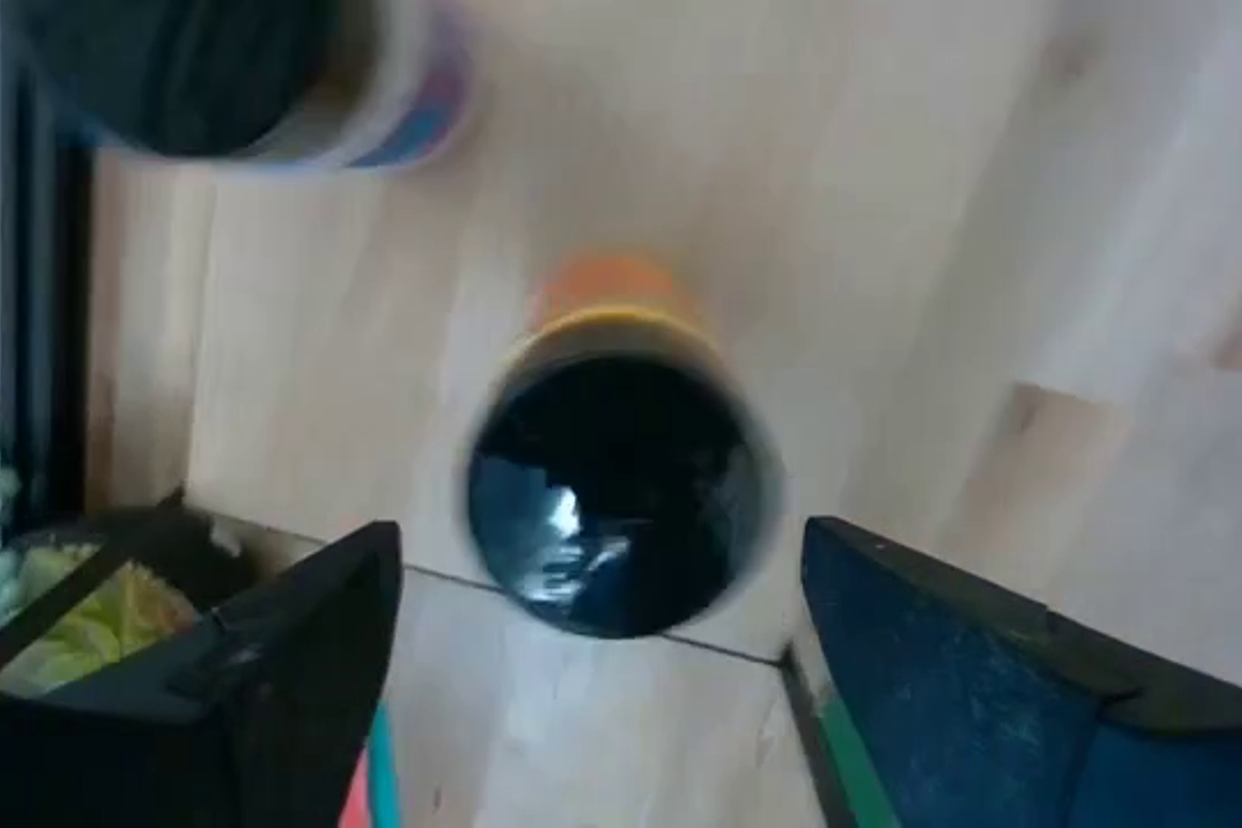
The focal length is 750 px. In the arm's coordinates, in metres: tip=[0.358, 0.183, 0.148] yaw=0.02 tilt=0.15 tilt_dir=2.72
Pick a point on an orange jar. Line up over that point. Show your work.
Orange jar: at (617, 493)
Going straight down, the gripper lands at: (599, 539)
Error right in the picture ≈ 0.002 m
Error up in the picture ≈ 0.007 m
Picture right, in the arm's axes = (cos(yaw), sin(yaw)) = (cos(0.02), sin(0.02)) = (1.000, 0.020)
Picture up, in the arm's axes = (-sin(yaw), cos(yaw)) = (-0.020, 1.000)
Move = error right * picture right + error up * picture up = 0.002 * (1.000, 0.020) + 0.007 * (-0.020, 1.000) = (0.002, 0.007) m
Goal = tip + move = (0.358, 0.183) + (0.002, 0.007) = (0.360, 0.190) m
Distance to move = sqrt(0.002^2 + 0.007^2) = 0.007 m
Lined up already (within 0.02 m)? 0.007 < 0.02, so yes
